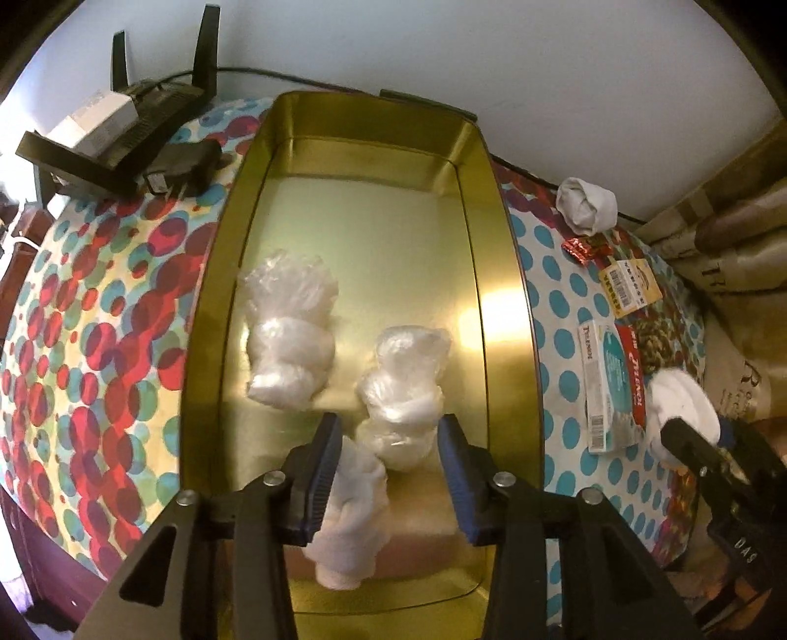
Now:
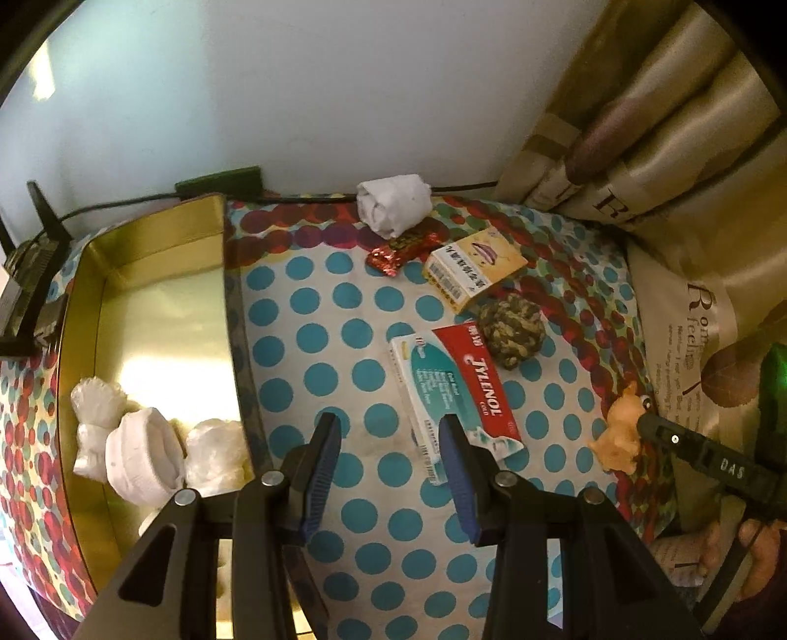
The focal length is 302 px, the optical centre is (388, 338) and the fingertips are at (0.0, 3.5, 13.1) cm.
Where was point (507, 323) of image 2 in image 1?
[659, 338]
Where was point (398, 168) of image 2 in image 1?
[575, 171]
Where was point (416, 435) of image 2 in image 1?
[589, 406]
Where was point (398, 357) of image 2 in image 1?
[596, 336]
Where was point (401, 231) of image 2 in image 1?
[594, 233]
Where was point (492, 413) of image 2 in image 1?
[637, 404]
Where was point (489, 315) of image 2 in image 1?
[646, 328]
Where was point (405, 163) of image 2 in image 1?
[583, 170]
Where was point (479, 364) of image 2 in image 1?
[635, 362]
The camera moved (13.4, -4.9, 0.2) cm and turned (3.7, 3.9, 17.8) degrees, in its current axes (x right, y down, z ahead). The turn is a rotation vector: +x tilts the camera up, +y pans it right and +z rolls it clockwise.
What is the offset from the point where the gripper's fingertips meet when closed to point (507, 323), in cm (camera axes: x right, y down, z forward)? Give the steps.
Match in image 1: (659, 338)
Lens distortion: too large to triangulate
Estimated depth ≈ 20.3 cm
Right of the camera ≈ 8.4 cm
Down from the camera ≈ -1.1 cm
Offset = (right, down, depth) - fingertips = (8.4, -1.1, 20.3) - (0.0, 3.5, 13.1) = (8.4, -4.6, 7.2) cm
Between the fingers? no
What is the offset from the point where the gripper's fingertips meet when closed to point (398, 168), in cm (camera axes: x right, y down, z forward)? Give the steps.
Match in image 1: (575, 171)
Lens distortion: too large to triangulate
Estimated depth ≈ 28.4 cm
Right of the camera ≈ 1.0 cm
Down from the camera ≈ -18.0 cm
Offset = (right, down, depth) - fingertips = (1.0, -18.0, 28.4) - (0.0, 3.5, 13.1) = (1.0, -21.5, 15.3) cm
Between the fingers? no
